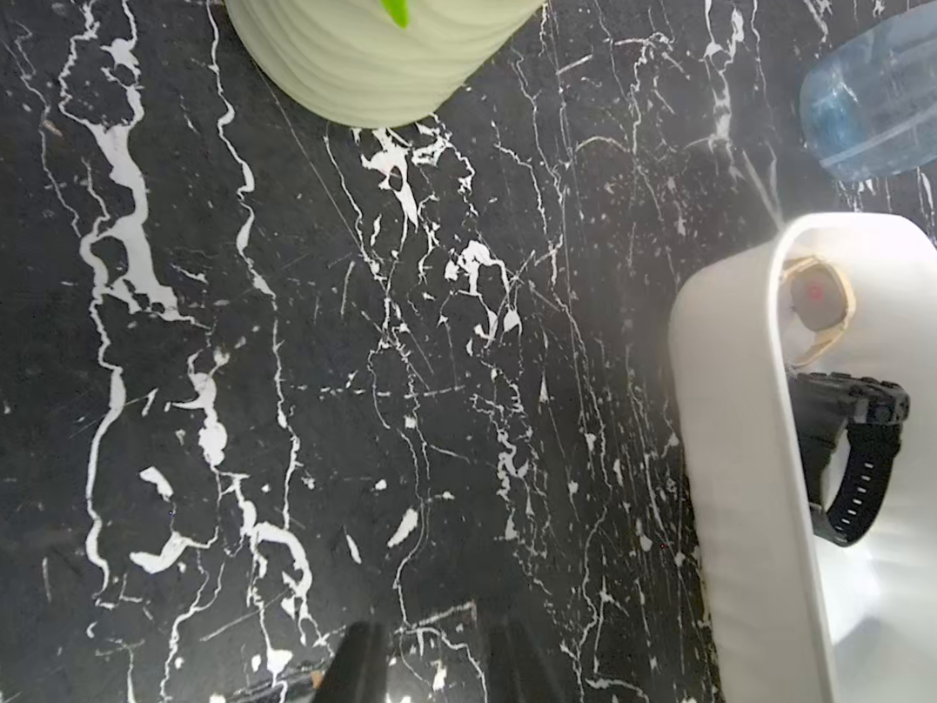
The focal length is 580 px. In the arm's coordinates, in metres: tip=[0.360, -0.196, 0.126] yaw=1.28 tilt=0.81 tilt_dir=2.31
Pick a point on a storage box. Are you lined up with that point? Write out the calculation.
Storage box: pixel (738, 445)
Spot straight below the gripper: (283, 550)
Offset right in the image ≈ 0.181 m
Offset up in the image ≈ 0.031 m
Image right, in the arm's axes = (cos(yaw), sin(yaw)) = (cos(1.28), sin(1.28)) = (0.287, 0.958)
Image up, in the arm's axes = (-sin(yaw), cos(yaw)) = (-0.958, 0.287)
Move = offset right * image right + offset up * image up = 0.181 * (0.287, 0.958) + 0.031 * (-0.958, 0.287) = (0.022, 0.182) m
Goal = tip + move = (0.360, -0.196) + (0.022, 0.182) = (0.382, -0.014) m
Distance to move = sqrt(0.022^2 + 0.182^2) = 0.183 m
Lined up (within 0.02 m)? 0.183 >= 0.02, so no
